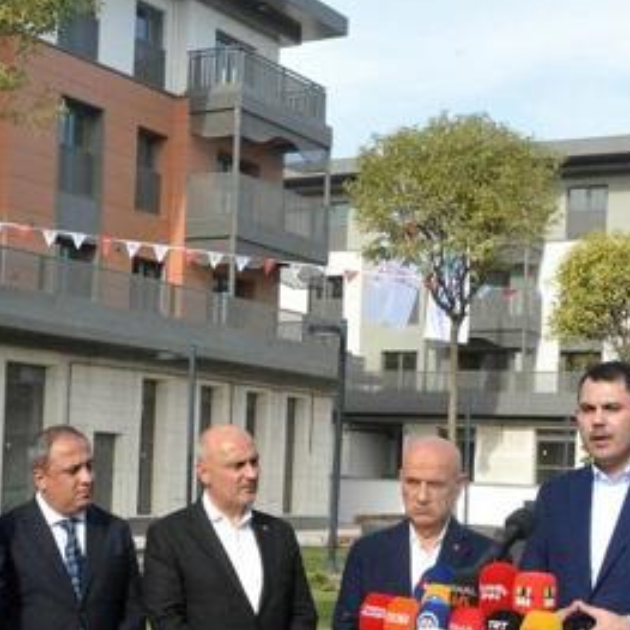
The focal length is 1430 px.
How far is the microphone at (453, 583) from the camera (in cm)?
355.0
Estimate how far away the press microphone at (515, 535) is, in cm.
350.0
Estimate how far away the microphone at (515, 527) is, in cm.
350.0
